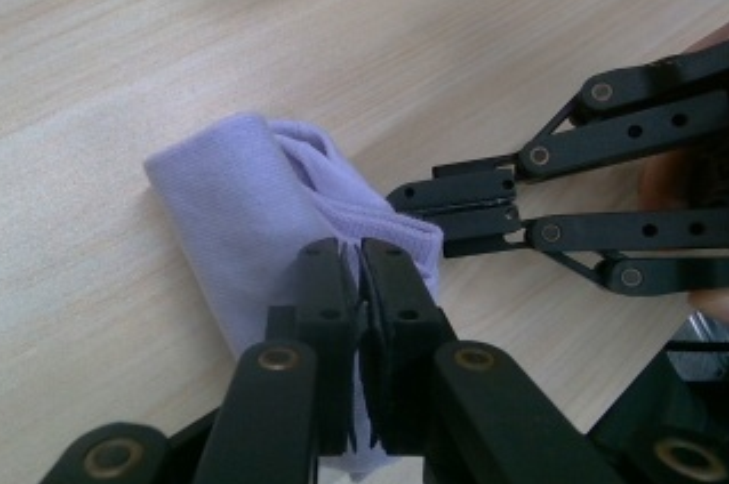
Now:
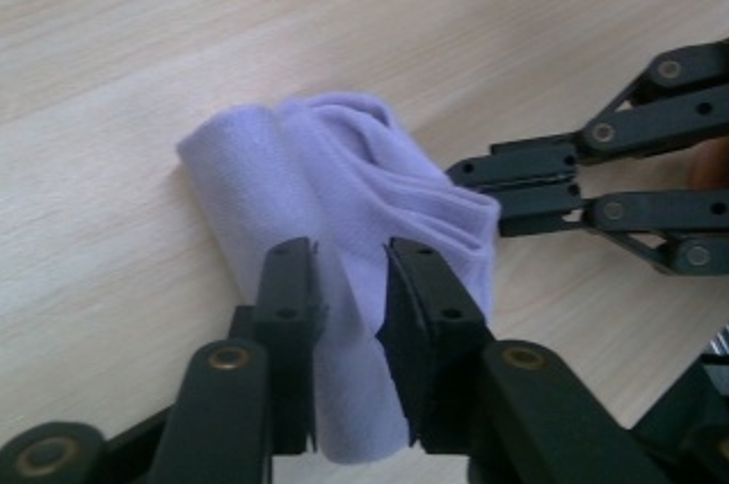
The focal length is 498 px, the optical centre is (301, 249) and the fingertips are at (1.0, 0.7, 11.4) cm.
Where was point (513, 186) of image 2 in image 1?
[455, 209]
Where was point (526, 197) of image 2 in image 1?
[468, 220]
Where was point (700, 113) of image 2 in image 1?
[631, 135]
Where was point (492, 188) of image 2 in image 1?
[437, 210]
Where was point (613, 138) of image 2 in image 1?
[549, 161]
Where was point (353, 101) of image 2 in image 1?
[290, 129]
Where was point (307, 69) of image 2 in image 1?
[244, 96]
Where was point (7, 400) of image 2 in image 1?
out of view
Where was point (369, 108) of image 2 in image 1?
[306, 136]
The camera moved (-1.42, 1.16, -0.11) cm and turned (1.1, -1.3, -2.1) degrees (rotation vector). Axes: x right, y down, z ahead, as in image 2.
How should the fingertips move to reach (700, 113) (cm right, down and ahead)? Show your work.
Match in image 1: (631, 135)
Lens distortion: small
With the camera's turn undone = (631, 135) rotated by (-1.1, 1.3, 2.1) degrees = (650, 156)
Disparity in x = 650 - 700 = -50 px
Pixels from centre = 650 - 301 = 349 px
Depth = (focal length · move right - pixels from centre · move ahead) / disparity = (498 · (-1.42) - 349 · (-0.11)) / (-50) = (-707.16 - (-38.39)) / (-50) = -668.77 / (-50) = 13.4 cm
Right of the camera ≈ 10.9 cm
Down from the camera ≈ -3.7 cm
Offset = (right, down, depth) - fingertips = (10.9, -3.7, 13.4) - (1.0, 0.7, 11.4) = (9.9, -4.4, 2.0) cm
Between the fingers? no
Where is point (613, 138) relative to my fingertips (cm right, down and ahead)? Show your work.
Match in image 1: (549, 161)
Lens distortion: small
With the camera's turn undone = (549, 161) rotated by (-1.1, 1.3, 2.1) degrees = (565, 179)
Disparity in x = 565 - 613 = -48 px
Pixels from centre = 565 - 301 = 264 px
Depth = (focal length · move right - pixels from centre · move ahead) / disparity = (498 · (-1.42) - 264 · (-0.11)) / (-48) = (-707.16 - (-29.04)) / (-48) = -678.12 / (-48) = 14.1 cm
Right of the camera = (x - centre x) · depth / focal length = (613 - 301) · 14.1 / 498 = 8.8 cm
Down from the camera = (y - centre y) · depth / focal length = (138 - 249) · 14.1 / 498 = -3.1 cm
Offset = (right, down, depth) - fingertips = (8.8, -3.1, 14.1) - (1.0, 0.7, 11.4) = (7.8, -3.8, 2.7) cm
Between the fingers? no
